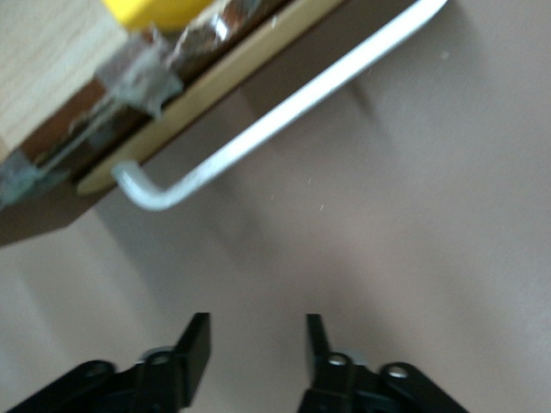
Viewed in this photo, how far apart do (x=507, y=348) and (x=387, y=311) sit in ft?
0.330

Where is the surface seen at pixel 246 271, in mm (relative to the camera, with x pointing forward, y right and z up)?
(310, -29, -57)

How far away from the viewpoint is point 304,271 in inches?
11.80

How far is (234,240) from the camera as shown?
0.308m

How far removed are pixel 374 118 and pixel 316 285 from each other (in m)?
0.152

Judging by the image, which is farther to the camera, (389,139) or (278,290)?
(278,290)

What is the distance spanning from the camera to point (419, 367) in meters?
0.292

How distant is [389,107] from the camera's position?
0.875 feet

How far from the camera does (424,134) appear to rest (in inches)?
10.41

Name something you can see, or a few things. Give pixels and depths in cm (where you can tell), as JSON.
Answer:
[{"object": "handle", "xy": [284, 112], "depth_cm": 13.8}, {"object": "block", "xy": [159, 10]}]

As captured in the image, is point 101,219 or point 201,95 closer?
point 201,95

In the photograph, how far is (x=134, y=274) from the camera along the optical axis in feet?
1.096

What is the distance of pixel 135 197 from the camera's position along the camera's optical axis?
158 millimetres

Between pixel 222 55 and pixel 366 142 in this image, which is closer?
pixel 222 55

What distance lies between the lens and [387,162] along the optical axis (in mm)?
273

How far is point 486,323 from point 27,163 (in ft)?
1.076

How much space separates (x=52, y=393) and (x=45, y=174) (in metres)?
0.078

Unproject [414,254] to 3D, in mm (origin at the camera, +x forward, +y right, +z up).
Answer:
(280, 115, -37)
